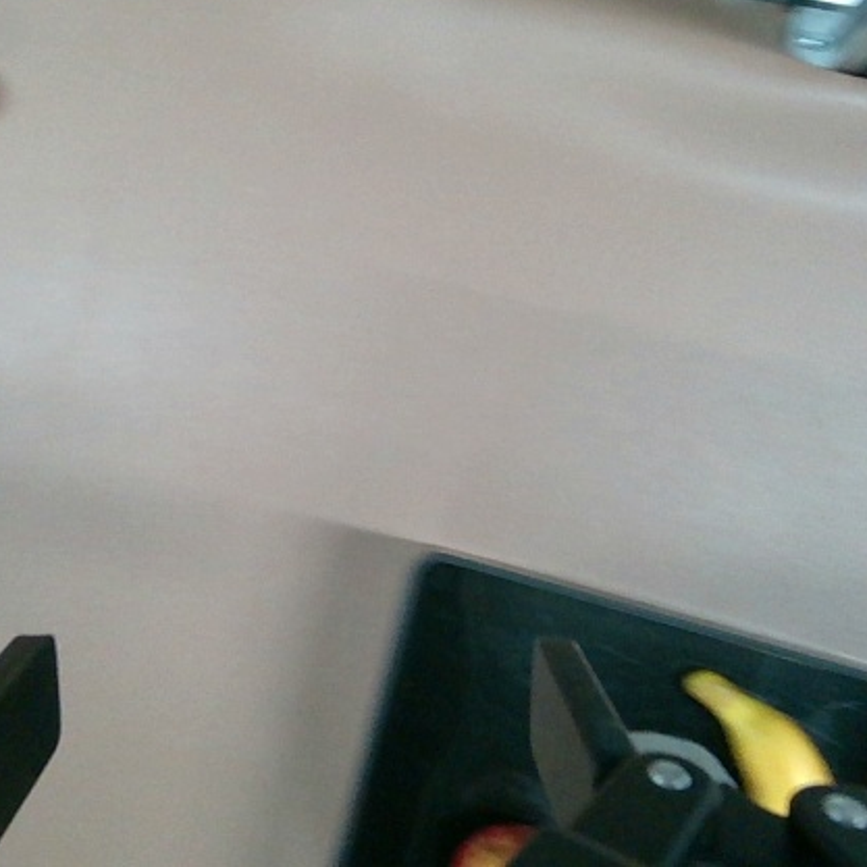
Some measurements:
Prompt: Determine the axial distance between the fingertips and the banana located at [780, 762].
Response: About 237 mm, forward only.

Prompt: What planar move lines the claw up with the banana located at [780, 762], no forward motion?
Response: 235 mm right and 159 mm down should do it.

